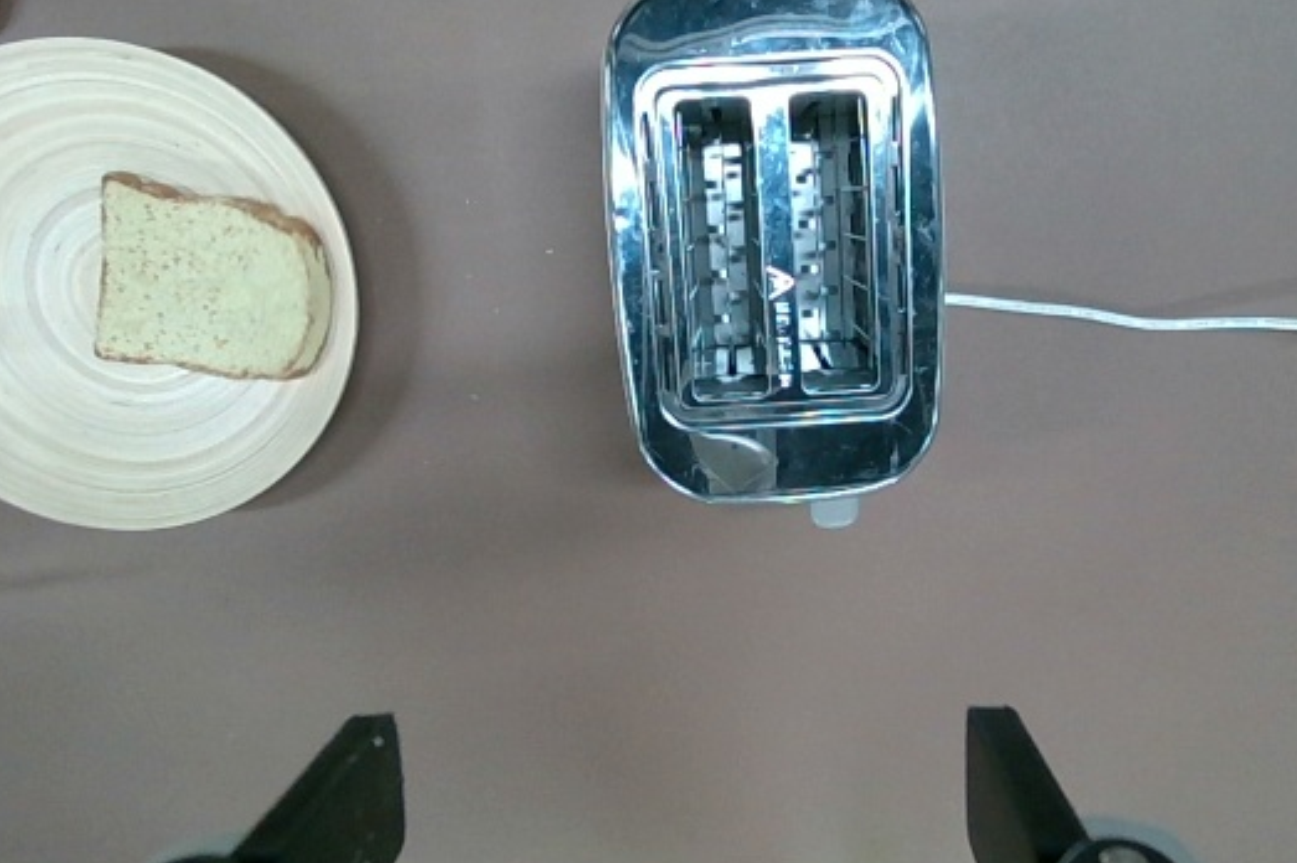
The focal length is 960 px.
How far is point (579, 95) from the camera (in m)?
0.60
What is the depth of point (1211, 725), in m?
0.69
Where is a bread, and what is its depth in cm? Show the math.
Position in the image: (214, 281)
Opposite edges: (102, 264), (331, 298)
Apparent size = sqrt((331 - 102)^2 + (298 - 264)^2) = 232 px
Physical size ≈ 14.9 cm
Distance from the camera = focal length * physical size / apparent size = 960 * 14.9 / 232 = 61.7 cm
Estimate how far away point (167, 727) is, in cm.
67.7
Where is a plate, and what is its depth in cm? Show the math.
Position in the image: (78, 437)
Opposite edges: (152, 53), (152, 526)
Apparent size = 526 - 53 = 473 px
Physical size ≈ 29.4 cm
Distance from the camera = focal length * physical size / apparent size = 960 * 29.4 / 473 = 59.7 cm
